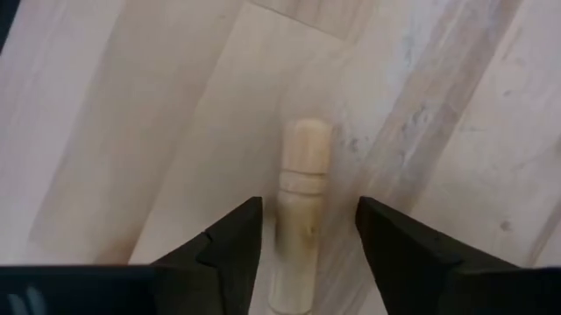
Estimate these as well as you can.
Judging by the wrist camera, the tool tip reaches alignment with the pale wooden tool handle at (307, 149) by moving up.
